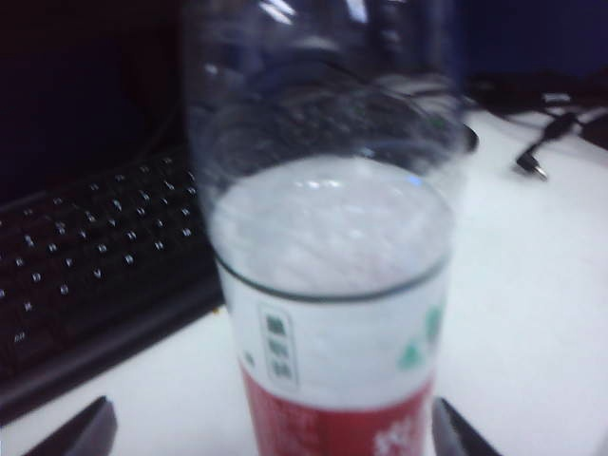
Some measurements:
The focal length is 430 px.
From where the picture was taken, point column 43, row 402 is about 21 centimetres away.
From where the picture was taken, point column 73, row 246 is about 27 centimetres away.
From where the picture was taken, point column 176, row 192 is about 31 centimetres away.
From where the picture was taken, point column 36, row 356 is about 21 centimetres away.
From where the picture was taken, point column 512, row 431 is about 19 centimetres away.
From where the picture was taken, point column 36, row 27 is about 24 centimetres away.
